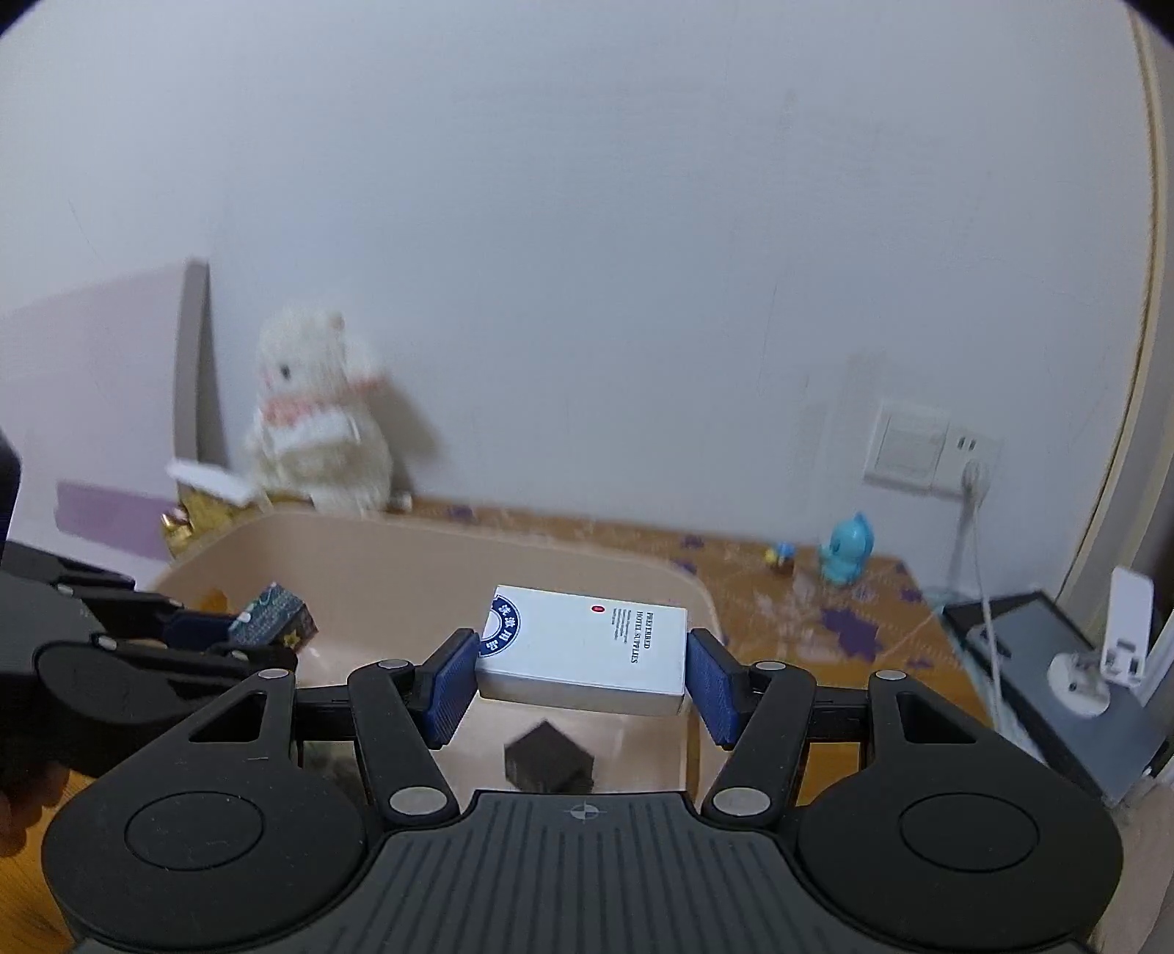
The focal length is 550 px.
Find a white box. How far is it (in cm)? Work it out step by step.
Pixel: (588, 650)
Endpoints: (577, 709), (591, 596)
Span in the image = √((591 - 577)² + (709 - 596)²) = 114 px
Actual span ≈ 3.0 cm
Distance from the camera = focal length × actual span / span in the image = 550 × 3.0 / 114 = 14.5 cm
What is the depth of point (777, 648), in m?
0.423
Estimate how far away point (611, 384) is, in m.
0.533
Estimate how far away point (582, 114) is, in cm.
41.1
